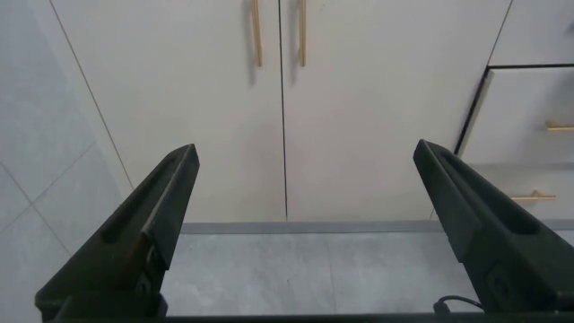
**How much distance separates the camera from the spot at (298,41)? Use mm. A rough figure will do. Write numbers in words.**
five hundred forty-two millimetres

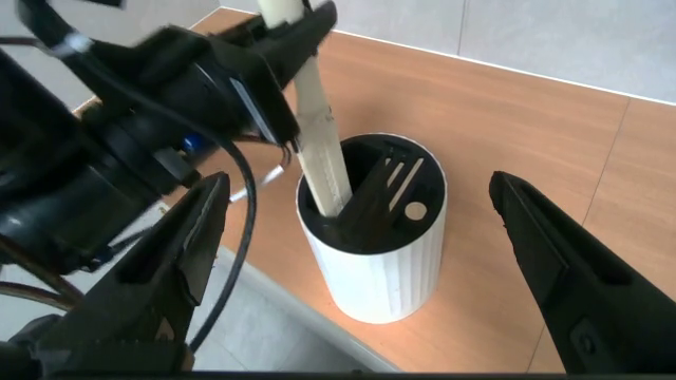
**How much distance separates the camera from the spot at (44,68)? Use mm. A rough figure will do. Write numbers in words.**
seven hundred sixty-two millimetres

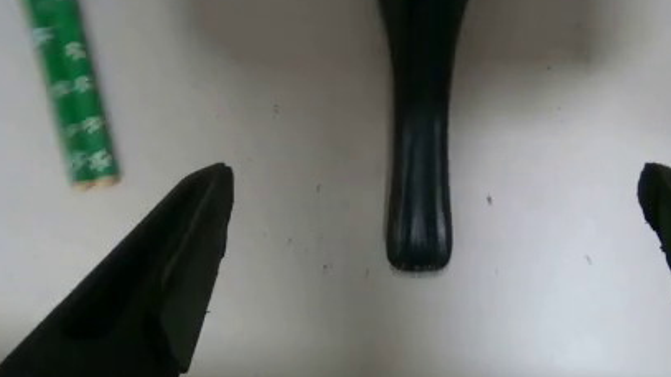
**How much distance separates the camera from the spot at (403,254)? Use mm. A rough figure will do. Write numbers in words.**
one hundred eighty-four millimetres

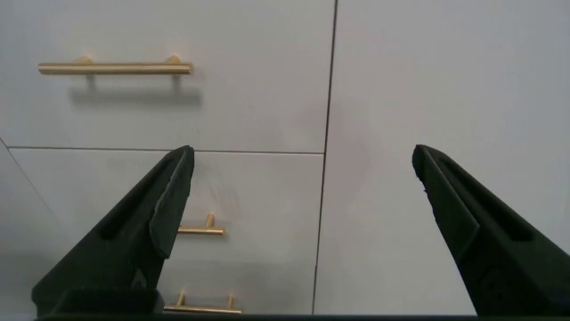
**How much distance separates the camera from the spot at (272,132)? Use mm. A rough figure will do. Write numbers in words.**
three hundred thirty-five millimetres

